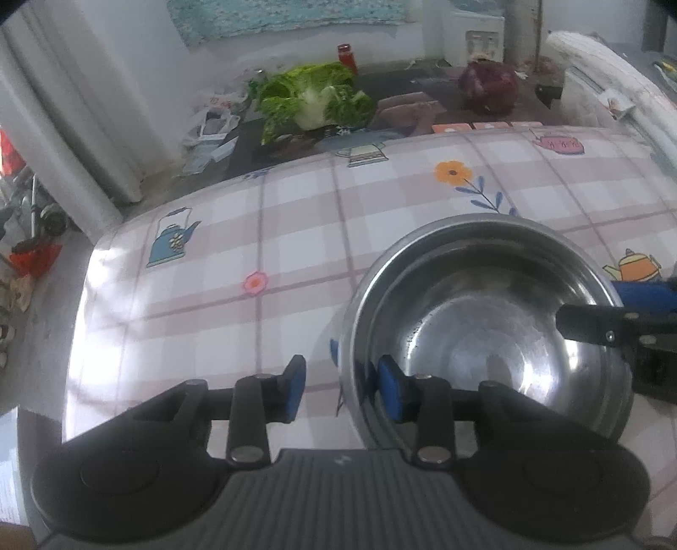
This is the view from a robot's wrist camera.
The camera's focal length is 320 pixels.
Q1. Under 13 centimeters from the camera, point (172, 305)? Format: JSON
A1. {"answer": false}

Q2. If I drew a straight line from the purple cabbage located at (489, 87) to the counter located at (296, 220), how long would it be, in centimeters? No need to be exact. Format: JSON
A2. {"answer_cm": 35}

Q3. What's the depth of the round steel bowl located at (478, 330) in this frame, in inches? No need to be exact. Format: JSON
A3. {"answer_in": 7}

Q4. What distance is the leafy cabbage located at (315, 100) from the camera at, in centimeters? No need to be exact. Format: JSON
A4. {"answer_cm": 38}

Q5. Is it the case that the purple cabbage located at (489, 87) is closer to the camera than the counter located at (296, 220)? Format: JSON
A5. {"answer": false}

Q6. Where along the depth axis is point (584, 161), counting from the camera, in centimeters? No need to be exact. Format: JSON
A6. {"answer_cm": 25}

